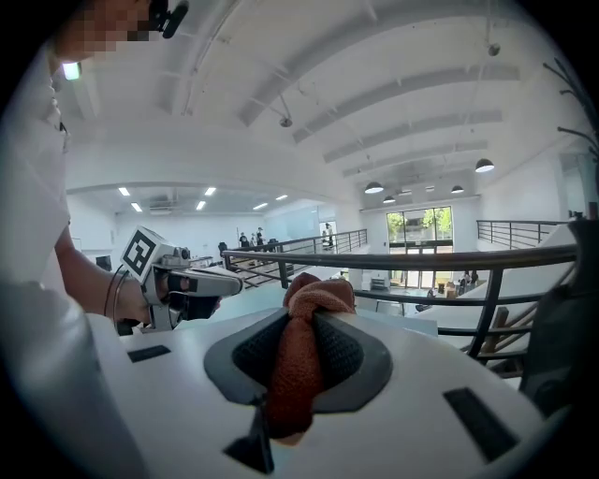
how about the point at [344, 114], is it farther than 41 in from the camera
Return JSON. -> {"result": true}
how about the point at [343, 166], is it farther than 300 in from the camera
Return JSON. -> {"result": false}
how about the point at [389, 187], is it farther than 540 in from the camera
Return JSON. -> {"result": false}
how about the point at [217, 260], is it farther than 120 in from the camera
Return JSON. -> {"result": true}
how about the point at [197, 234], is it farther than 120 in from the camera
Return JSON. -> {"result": true}
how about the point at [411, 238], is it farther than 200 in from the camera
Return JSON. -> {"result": true}
